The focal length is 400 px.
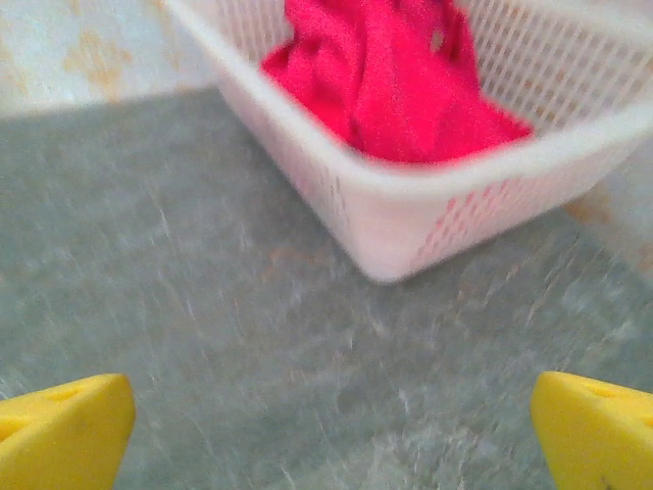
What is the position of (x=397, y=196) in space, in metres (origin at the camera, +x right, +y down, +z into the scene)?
(0.023, -0.015, 0.136)

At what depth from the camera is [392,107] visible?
0.697 ft

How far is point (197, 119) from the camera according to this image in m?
0.374

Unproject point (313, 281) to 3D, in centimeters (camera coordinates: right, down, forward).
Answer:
(-1.0, 2.4, 23.9)

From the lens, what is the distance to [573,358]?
204 millimetres

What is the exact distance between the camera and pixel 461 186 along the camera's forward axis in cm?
13.9

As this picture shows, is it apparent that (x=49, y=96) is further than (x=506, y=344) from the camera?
Yes

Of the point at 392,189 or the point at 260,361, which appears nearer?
the point at 392,189

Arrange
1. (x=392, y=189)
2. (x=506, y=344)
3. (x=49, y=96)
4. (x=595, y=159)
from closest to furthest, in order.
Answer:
(x=392, y=189)
(x=595, y=159)
(x=506, y=344)
(x=49, y=96)

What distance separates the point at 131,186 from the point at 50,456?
0.269m

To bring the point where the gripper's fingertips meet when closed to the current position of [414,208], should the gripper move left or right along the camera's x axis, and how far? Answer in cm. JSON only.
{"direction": "right", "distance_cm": 3.3}

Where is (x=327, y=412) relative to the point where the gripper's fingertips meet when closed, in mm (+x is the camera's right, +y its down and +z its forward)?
(-2, 45, 92)

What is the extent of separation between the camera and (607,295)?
0.764ft

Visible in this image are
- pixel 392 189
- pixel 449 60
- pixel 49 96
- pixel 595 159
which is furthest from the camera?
pixel 49 96

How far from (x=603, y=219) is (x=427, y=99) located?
184 millimetres

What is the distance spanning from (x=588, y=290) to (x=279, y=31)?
0.351 metres

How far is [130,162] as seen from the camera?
325 mm

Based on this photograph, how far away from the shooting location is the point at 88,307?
0.226 metres

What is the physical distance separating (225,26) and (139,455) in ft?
1.156

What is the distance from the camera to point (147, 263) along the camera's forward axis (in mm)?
249

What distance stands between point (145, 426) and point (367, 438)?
0.101 metres

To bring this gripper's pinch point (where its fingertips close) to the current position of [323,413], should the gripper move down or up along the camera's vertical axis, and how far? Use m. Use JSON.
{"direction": "down", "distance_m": 0.045}

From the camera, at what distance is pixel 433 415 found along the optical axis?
184 mm

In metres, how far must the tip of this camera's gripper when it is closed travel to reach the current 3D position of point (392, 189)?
0.070

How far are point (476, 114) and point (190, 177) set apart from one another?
0.213 meters

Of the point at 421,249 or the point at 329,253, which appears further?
the point at 329,253

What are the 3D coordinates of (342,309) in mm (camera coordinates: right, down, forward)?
(6, 38, 225)
